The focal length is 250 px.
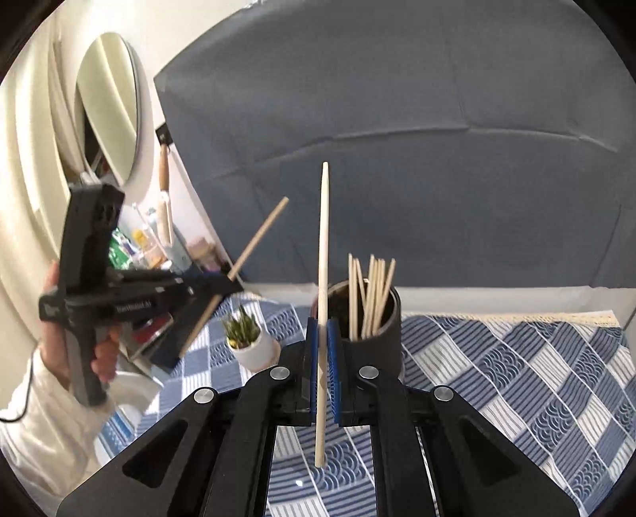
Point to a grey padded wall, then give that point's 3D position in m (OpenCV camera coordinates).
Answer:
(398, 139), at (0.119, -0.184, 0.314)

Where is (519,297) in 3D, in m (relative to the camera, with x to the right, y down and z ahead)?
(0.421, 0.069, 0.379)

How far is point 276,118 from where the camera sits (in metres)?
0.357

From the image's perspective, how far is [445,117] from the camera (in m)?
0.265

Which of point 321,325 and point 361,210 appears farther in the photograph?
point 361,210

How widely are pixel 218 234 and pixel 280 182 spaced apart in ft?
0.877

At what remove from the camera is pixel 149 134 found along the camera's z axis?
1.529 ft

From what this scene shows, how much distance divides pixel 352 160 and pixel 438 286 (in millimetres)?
298

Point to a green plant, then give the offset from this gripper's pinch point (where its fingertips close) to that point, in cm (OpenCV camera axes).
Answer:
(248, 339), offset (-11.9, 9.3, 26.7)

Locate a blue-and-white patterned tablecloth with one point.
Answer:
(517, 366)

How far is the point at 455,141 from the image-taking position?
11.00 inches

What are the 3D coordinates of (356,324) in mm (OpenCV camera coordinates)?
(52, 79, 315)

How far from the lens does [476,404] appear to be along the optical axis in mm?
259

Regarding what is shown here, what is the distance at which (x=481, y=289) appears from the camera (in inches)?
16.34

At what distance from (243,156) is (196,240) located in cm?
29.2

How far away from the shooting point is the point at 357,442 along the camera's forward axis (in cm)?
27.6

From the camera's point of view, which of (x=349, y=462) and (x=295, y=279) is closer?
(x=349, y=462)

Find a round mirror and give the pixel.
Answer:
(107, 103)

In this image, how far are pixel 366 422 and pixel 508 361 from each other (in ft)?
1.243

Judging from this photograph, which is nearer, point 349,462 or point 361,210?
point 349,462

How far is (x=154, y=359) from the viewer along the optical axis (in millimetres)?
436
